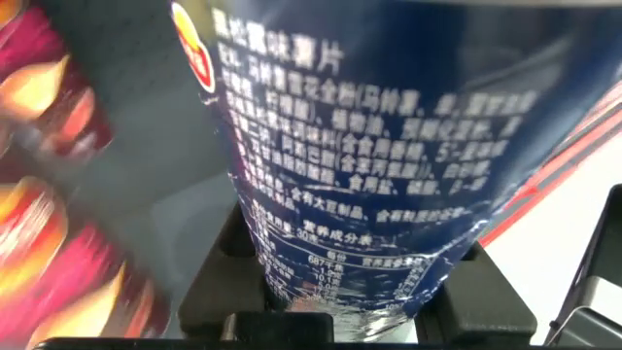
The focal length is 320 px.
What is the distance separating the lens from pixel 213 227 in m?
0.279
